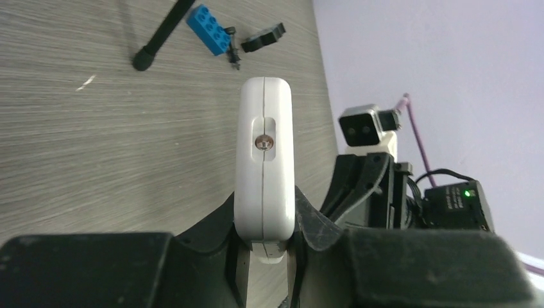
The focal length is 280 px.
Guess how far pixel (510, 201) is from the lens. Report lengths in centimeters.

68 cm.

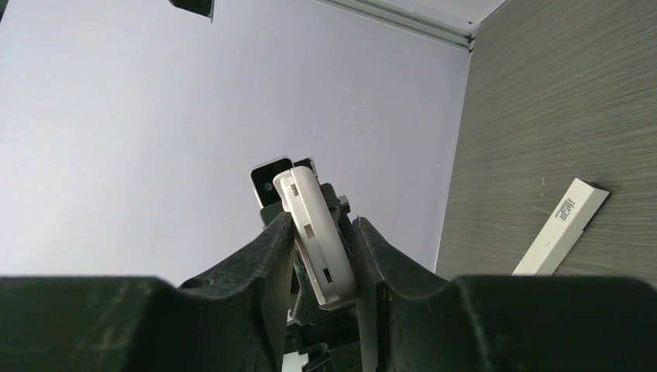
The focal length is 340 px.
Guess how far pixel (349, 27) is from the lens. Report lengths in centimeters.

78 cm.

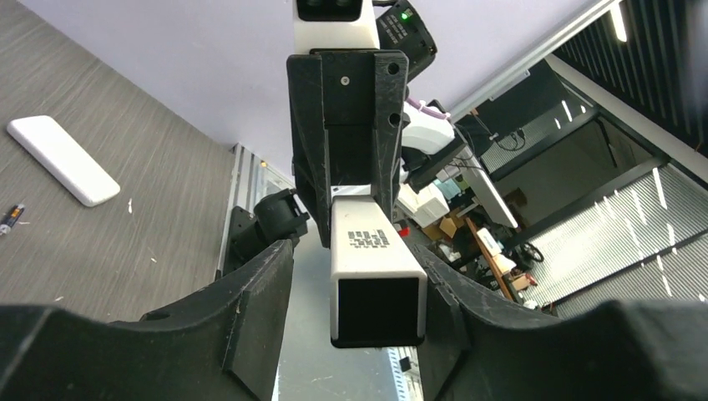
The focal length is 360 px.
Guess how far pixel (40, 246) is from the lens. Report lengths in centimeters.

40 cm.

